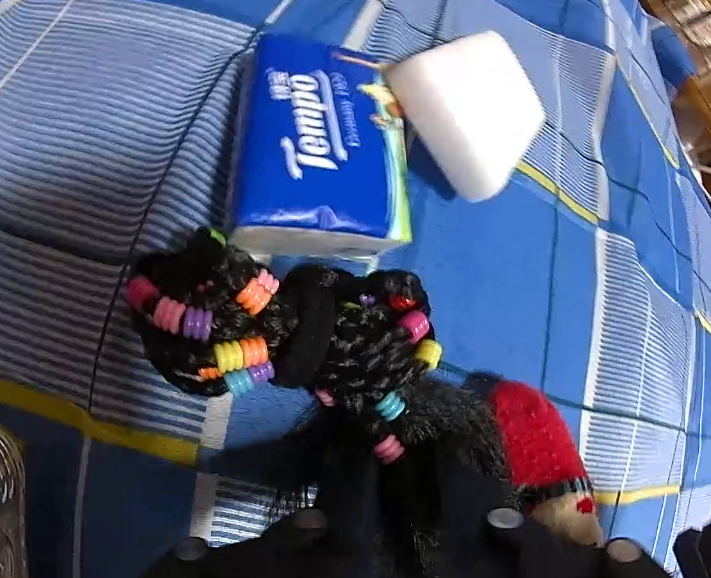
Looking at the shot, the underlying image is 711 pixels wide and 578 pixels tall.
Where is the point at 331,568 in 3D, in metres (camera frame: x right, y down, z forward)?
(-0.006, 0.051, 0.060)

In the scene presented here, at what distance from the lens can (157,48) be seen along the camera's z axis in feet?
0.384

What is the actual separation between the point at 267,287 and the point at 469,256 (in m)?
0.093

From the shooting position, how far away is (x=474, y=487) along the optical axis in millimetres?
82

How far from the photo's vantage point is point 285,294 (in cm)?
9.4

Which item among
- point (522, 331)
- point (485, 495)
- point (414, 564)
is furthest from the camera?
point (522, 331)

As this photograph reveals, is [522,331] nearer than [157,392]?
No

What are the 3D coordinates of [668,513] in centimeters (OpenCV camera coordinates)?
(24.1, 17.0, 19.6)

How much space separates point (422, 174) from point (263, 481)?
0.123 m

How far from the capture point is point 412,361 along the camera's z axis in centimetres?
10.0

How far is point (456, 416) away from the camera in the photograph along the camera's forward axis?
10.3cm

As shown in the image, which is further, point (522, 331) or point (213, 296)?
point (522, 331)

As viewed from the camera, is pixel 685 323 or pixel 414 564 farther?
pixel 685 323

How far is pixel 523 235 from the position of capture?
17.0cm

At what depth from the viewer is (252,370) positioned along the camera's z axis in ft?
0.284

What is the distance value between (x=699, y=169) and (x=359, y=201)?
0.970 m

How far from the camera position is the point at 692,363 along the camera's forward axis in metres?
0.238

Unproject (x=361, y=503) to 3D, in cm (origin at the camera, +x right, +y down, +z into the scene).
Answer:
(0.0, 4.7, 7.8)

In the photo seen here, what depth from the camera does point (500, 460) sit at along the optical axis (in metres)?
0.098

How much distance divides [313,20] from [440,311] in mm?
139

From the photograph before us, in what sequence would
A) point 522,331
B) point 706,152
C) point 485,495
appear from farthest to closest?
point 706,152
point 522,331
point 485,495

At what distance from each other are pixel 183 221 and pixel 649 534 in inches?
12.98
